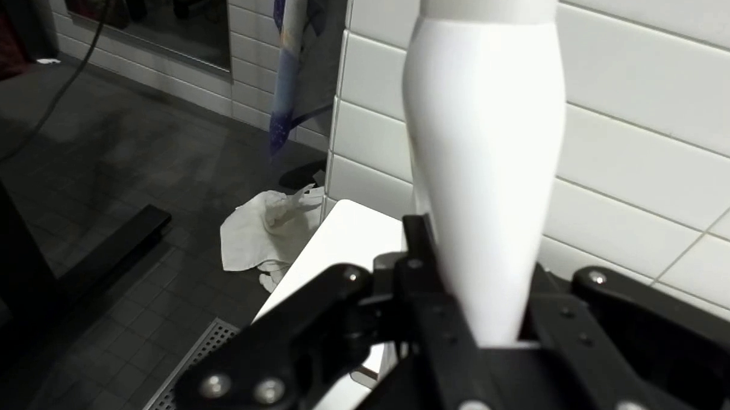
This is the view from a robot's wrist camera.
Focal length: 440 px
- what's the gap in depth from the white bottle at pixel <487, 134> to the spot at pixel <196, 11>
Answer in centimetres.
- 189.0 centimeters
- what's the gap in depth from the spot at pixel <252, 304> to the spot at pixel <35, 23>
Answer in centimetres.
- 51.9 centimeters
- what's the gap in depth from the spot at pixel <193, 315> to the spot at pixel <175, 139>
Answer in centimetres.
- 40.7 centimeters
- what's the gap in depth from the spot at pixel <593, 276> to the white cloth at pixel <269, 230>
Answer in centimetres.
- 93.9 centimeters
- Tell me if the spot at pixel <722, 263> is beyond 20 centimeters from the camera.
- Yes
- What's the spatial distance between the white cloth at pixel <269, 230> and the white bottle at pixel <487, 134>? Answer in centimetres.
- 98.2 centimeters
